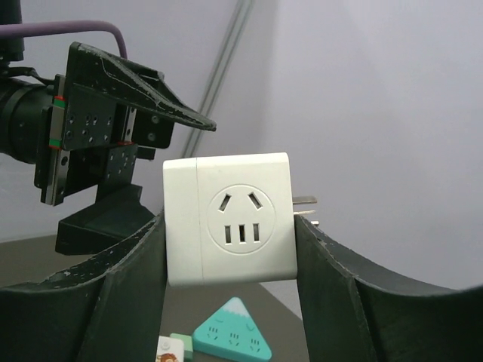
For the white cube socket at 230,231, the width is 0.058 m.
